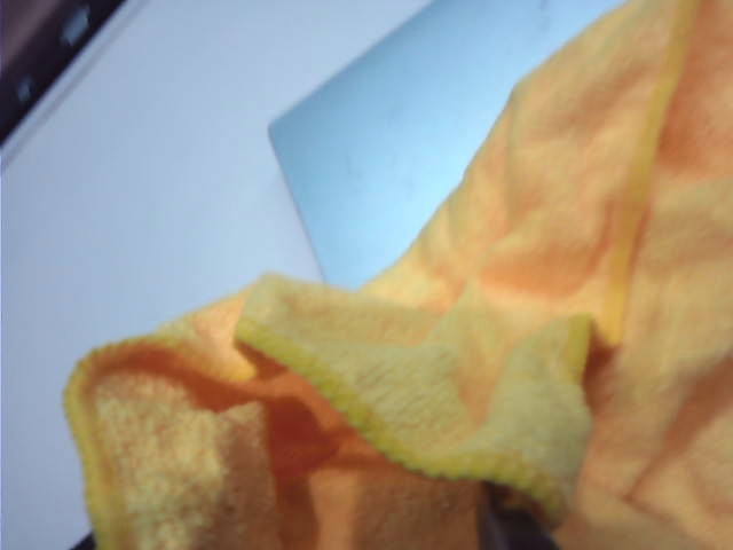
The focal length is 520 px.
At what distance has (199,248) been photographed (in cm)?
26.8

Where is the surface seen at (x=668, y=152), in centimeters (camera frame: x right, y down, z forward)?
(7.9, -3.3, 14.1)

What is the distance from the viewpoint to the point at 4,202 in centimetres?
35.2

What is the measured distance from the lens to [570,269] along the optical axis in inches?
5.50

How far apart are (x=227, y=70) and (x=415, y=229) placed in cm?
16.2

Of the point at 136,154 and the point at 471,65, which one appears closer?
the point at 471,65

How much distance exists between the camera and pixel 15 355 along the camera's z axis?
0.313 metres

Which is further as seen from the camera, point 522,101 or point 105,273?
point 105,273

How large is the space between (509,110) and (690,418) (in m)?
0.095

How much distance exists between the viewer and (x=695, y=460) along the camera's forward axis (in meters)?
0.130

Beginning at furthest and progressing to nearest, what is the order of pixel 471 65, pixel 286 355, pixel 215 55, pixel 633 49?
pixel 215 55
pixel 471 65
pixel 633 49
pixel 286 355

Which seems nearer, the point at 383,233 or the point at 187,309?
the point at 383,233

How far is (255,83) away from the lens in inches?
10.81

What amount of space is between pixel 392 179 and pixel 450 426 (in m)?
0.121

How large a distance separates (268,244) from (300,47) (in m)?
0.104

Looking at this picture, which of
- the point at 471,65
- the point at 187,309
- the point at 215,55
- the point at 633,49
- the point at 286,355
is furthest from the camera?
the point at 215,55

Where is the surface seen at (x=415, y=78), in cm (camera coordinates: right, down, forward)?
(1.6, -7.9, 20.9)

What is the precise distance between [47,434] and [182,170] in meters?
0.164

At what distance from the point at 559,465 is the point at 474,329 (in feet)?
0.169

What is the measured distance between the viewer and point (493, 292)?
5.82 inches

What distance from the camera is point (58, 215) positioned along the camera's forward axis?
0.323 metres

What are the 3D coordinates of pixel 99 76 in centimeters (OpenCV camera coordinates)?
(-17.7, -12.8, 33.4)

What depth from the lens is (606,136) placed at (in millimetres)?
133
